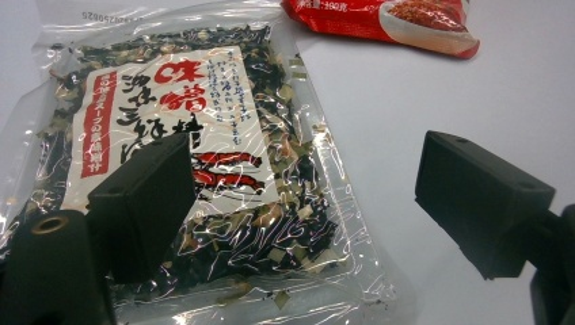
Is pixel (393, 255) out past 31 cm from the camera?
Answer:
No
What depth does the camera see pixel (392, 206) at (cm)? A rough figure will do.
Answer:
15 cm
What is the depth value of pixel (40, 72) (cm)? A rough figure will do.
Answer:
20 cm
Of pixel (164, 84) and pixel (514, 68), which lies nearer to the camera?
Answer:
Pixel (164, 84)
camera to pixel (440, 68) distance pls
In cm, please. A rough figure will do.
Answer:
21 cm
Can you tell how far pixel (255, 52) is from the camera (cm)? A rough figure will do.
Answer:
20 cm
